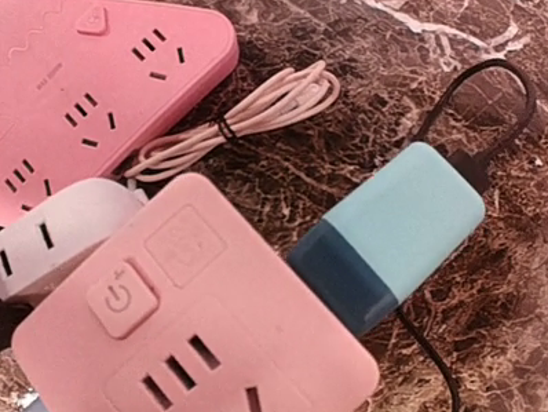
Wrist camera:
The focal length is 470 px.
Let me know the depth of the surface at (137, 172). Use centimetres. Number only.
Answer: 20.1
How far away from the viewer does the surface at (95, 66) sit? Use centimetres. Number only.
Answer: 19.5
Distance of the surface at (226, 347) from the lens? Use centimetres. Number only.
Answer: 8.6
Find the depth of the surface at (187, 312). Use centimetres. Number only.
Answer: 8.9
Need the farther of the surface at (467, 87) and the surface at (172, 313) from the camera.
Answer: surface at (467, 87)
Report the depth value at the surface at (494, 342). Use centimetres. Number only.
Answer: 20.1
